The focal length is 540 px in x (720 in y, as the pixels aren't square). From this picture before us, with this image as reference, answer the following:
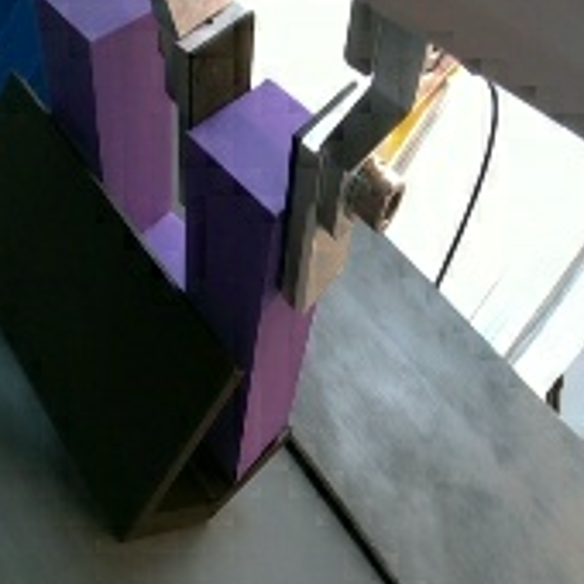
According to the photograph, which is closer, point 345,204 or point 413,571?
point 345,204

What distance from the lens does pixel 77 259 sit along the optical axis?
0.524 ft

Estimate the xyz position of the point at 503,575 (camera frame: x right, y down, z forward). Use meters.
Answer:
(0.137, 0.139, 0.359)

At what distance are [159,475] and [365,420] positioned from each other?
0.885ft

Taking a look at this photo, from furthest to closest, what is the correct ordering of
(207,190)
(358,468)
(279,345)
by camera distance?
(358,468)
(279,345)
(207,190)

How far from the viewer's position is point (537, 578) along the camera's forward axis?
1.198 feet

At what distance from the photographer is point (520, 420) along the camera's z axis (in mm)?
435

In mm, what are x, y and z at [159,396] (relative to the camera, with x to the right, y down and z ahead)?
(-36, 22, 145)

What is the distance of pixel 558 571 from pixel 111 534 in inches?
13.26

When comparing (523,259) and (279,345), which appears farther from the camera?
(523,259)

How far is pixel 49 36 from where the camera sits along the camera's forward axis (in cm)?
15.7

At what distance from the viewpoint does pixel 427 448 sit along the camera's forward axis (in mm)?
396

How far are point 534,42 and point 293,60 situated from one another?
58.0 cm

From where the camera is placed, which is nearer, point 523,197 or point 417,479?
point 417,479

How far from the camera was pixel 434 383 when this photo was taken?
16.98 inches

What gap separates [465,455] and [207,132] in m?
0.329

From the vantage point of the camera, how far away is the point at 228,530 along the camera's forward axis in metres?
0.204

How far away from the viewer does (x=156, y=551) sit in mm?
152

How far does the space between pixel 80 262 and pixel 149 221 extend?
4.2 cm

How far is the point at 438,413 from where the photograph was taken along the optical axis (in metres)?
0.416

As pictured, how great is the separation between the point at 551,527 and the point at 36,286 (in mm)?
367

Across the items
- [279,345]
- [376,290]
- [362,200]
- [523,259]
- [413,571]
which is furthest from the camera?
[523,259]

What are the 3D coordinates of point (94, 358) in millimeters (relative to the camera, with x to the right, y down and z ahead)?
(-58, 15, 152)
